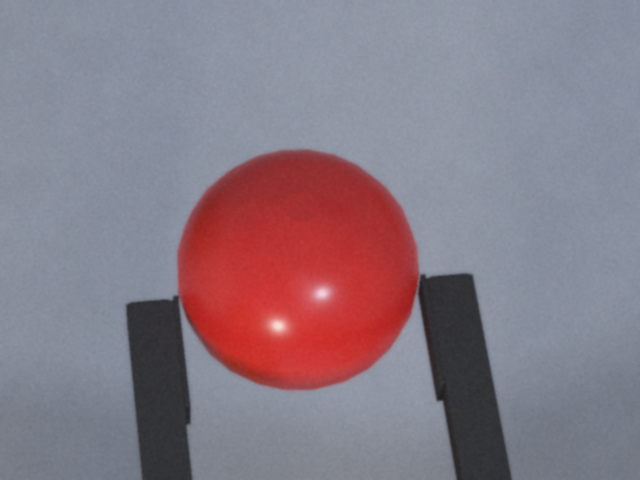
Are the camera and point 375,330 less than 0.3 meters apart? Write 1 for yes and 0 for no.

0

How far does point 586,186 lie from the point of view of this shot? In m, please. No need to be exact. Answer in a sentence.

Its depth is about 1.6 meters.

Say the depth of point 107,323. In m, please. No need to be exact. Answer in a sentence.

It's 1.6 meters away.

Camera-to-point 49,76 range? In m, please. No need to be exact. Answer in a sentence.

It's about 1.6 meters away.

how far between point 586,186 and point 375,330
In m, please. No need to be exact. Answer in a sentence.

It comes to 0.9 meters.

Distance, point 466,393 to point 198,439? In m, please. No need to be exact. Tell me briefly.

Approximately 0.9 meters.

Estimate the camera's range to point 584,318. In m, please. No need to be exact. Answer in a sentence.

Point 584,318 sits about 1.6 meters away.

